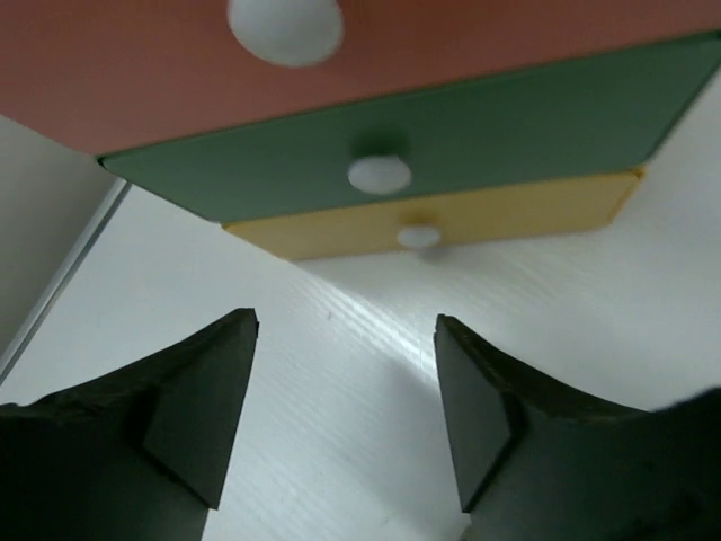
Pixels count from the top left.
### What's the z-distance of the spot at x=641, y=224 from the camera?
That's 22.9 cm.

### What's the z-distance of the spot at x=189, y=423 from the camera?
That's 9.5 cm.

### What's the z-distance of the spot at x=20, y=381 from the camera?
That's 33.2 cm.

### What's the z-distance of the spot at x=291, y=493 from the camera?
That's 25.0 cm.

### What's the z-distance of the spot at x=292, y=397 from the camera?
That's 26.3 cm.

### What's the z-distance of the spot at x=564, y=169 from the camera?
That's 15.3 cm.

